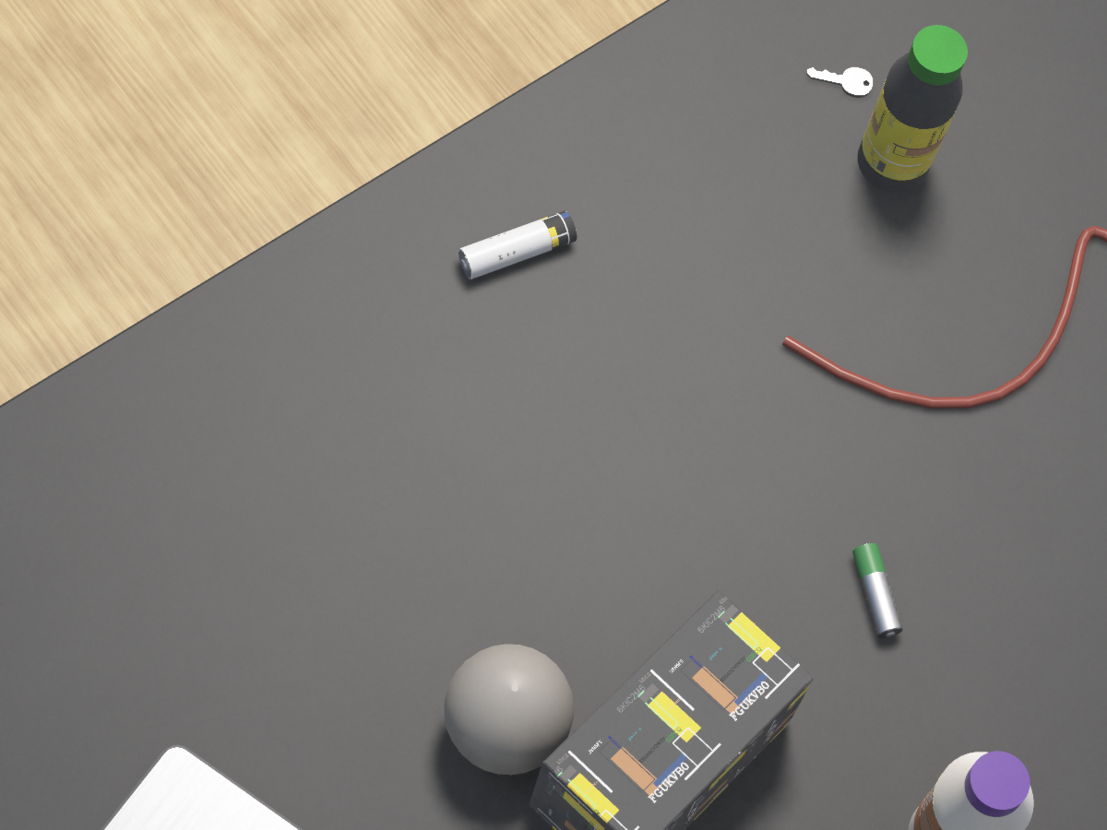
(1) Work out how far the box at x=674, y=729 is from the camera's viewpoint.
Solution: The box at x=674, y=729 sits about 5.0 ft away.
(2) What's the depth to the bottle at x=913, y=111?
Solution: It's 5.5 ft away.
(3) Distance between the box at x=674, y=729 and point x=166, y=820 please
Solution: Around 0.9 ft.
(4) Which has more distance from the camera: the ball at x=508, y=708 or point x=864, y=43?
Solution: My answer is point x=864, y=43.
